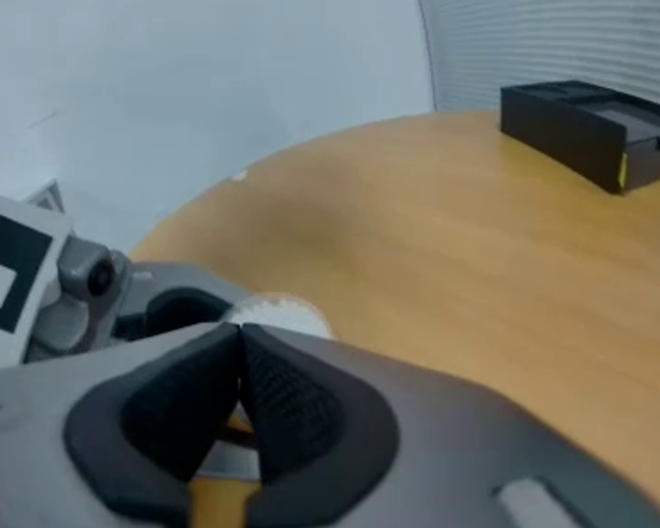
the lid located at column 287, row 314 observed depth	14 cm
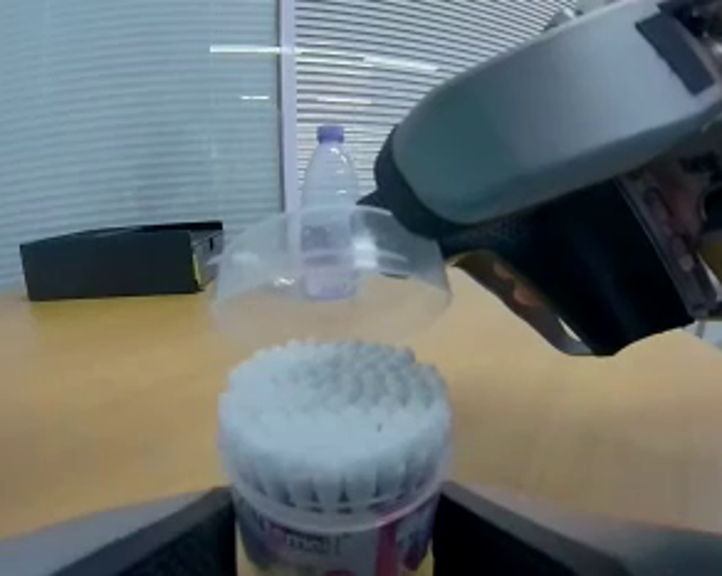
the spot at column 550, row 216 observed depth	11 cm
